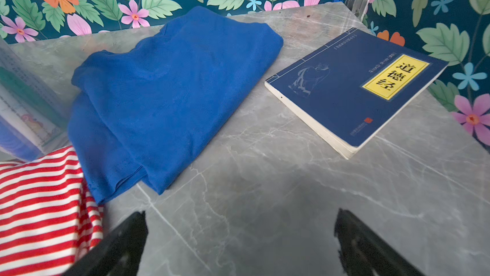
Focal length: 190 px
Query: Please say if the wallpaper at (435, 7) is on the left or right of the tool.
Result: right
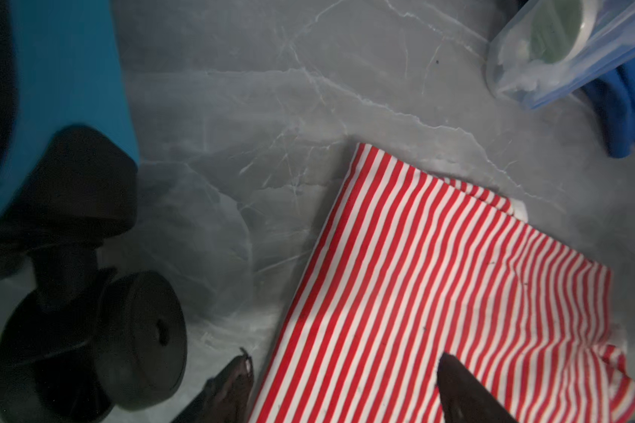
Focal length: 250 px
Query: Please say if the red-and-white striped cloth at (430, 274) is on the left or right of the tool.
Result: right
